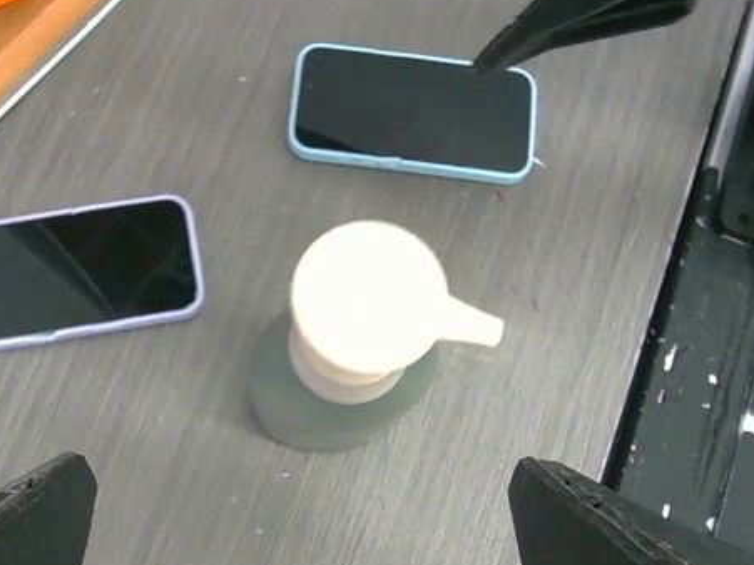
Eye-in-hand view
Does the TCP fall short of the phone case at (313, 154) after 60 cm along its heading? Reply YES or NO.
NO
